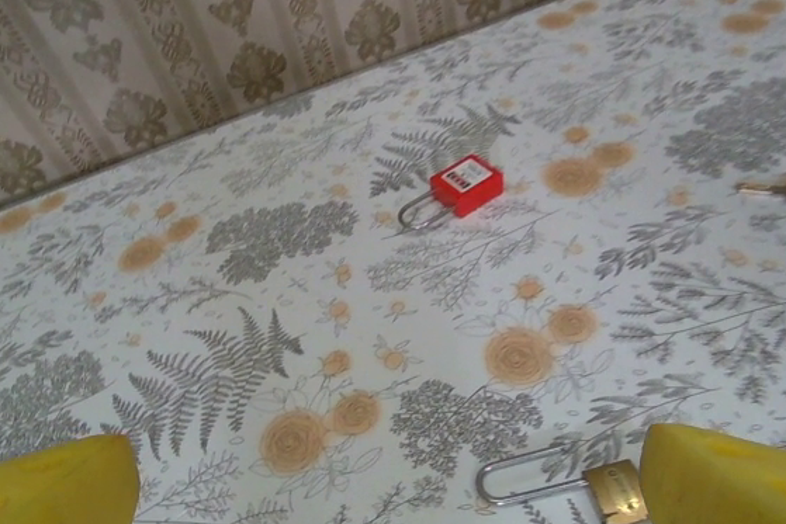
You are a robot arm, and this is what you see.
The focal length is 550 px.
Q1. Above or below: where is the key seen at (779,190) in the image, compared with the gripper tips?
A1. above

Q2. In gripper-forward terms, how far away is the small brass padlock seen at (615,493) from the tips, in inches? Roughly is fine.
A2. 5

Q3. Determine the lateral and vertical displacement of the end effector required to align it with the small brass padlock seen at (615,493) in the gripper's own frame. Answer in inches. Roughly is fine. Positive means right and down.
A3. [5, 6]

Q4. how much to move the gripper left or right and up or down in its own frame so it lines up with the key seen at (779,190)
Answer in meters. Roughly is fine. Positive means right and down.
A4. [0.29, 0.05]

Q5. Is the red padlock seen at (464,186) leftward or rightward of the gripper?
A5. right

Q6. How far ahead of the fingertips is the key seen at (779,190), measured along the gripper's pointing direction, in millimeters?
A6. 301

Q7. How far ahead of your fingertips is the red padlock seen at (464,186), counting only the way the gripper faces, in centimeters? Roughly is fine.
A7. 34

